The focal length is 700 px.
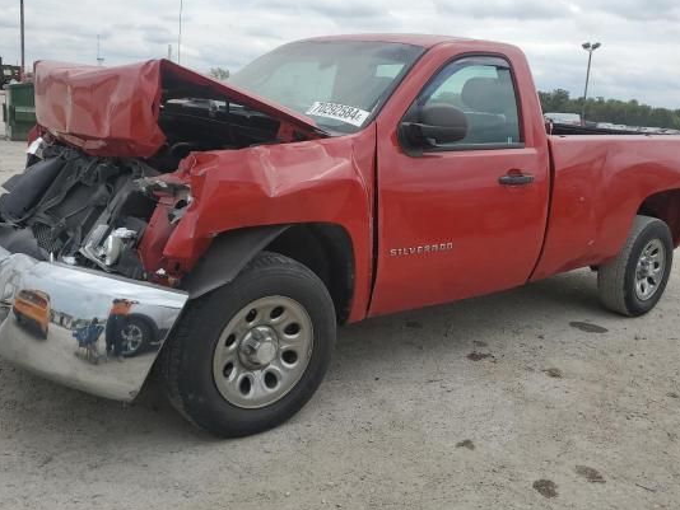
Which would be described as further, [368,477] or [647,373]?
[647,373]

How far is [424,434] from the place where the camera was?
133 inches

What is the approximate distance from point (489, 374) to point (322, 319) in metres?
1.34

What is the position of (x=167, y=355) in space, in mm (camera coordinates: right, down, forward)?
(-719, 419, 2940)

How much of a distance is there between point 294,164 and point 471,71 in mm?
1544

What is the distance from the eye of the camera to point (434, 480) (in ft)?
9.82

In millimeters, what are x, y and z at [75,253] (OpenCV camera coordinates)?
(-1198, -6, 3191)

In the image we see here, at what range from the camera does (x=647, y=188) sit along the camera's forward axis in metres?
5.13

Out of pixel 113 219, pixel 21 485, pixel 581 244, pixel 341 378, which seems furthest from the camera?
pixel 581 244

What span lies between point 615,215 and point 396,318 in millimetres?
1700

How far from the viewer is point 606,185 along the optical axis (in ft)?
15.6

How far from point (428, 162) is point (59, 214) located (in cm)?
196

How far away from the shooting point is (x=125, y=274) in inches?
117

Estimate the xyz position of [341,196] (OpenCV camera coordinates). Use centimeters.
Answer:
(1, -27, 327)

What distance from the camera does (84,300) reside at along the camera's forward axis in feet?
8.91

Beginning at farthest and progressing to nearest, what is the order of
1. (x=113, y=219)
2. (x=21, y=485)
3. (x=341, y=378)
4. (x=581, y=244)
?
1. (x=581, y=244)
2. (x=341, y=378)
3. (x=113, y=219)
4. (x=21, y=485)

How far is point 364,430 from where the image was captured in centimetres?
339

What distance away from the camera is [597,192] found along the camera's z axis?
4.70 m

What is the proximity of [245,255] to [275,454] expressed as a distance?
90 centimetres

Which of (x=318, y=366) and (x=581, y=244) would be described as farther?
(x=581, y=244)

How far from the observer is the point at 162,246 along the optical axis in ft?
9.73

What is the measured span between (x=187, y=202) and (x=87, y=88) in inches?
31.3

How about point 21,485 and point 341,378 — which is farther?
point 341,378
